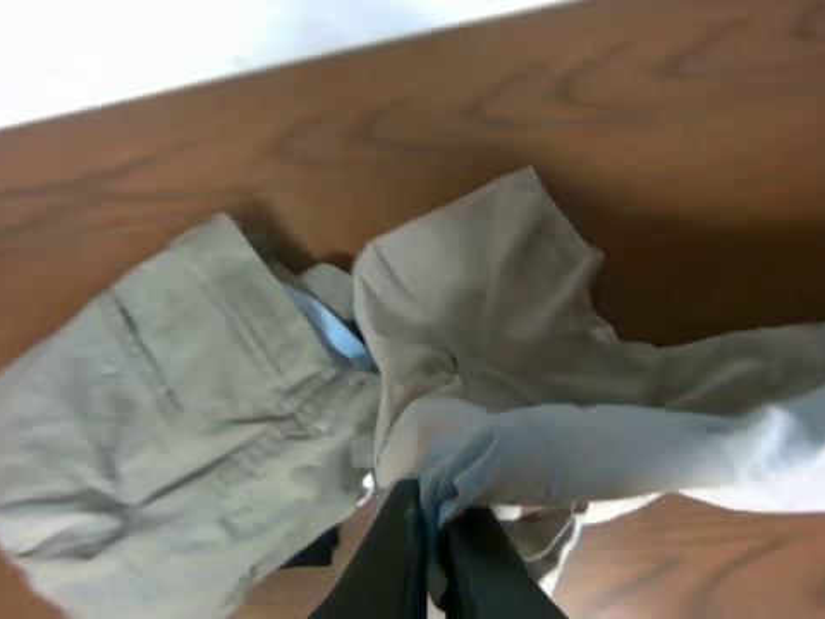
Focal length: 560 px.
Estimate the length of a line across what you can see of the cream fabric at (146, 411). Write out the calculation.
Real size ≈ 23.4 cm
Opposite edges: (73, 321), (275, 569)
Size in the image = √((275 - 73)² + (569 - 321)²) = 320 px
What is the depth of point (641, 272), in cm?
49.5
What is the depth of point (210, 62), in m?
0.567
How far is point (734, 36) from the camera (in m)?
0.546
